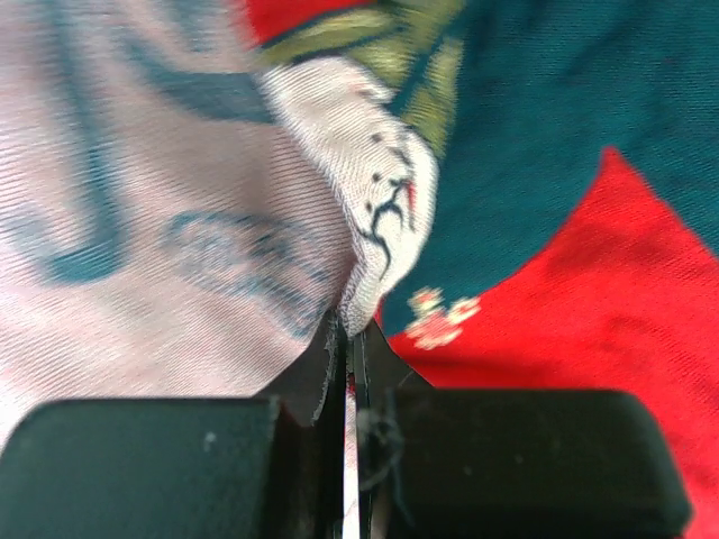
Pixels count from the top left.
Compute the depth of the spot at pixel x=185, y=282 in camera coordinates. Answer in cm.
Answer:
16
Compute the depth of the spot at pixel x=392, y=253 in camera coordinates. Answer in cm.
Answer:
14
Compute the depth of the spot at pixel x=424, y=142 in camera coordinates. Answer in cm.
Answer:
13
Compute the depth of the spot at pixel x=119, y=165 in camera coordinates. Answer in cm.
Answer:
14
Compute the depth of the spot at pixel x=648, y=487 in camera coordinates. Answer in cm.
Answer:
3
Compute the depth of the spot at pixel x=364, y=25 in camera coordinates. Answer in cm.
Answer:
12
